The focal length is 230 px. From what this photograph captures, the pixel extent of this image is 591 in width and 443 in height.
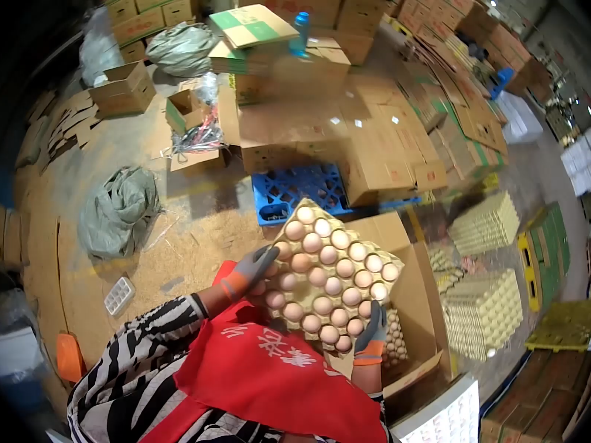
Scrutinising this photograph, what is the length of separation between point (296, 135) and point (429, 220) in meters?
1.298

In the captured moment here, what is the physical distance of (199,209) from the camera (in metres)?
1.437

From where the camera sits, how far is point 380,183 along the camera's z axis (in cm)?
113.9

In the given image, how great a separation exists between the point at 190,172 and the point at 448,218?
86.15 inches

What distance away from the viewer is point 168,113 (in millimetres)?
1154

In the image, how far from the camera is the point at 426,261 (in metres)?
0.728

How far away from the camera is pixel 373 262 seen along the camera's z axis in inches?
19.85

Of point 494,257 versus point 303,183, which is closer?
point 303,183

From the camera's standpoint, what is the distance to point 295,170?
58.82 inches

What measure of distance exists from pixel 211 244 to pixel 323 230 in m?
1.070

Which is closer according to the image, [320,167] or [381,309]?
[381,309]

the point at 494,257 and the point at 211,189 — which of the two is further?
the point at 494,257

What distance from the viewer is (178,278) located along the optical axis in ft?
4.186

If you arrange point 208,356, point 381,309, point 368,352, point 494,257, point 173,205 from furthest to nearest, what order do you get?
point 494,257, point 173,205, point 381,309, point 368,352, point 208,356

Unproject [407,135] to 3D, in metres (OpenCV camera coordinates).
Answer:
(0.740, -0.565, 1.291)

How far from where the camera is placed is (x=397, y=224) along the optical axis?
2.808 ft

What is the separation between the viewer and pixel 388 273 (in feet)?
1.615

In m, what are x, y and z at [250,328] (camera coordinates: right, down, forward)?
(-0.068, 0.160, 0.308)

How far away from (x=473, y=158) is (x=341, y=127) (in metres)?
0.923

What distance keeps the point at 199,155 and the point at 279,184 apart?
0.544 metres

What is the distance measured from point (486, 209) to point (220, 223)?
1.862 metres

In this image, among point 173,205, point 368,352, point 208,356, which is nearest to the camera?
point 208,356

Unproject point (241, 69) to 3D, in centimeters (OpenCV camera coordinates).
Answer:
(-26.5, -71.6, 87.4)
